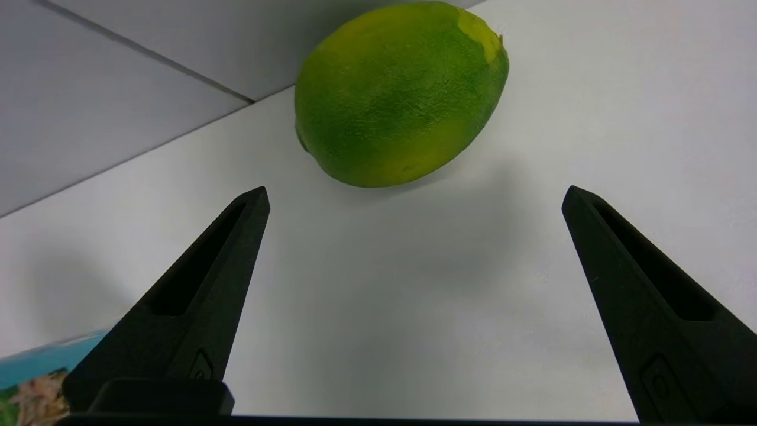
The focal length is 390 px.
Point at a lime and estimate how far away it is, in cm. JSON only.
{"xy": [401, 94], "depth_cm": 12.9}
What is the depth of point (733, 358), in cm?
6.4
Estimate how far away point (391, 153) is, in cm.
13.8
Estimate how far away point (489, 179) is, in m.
0.182
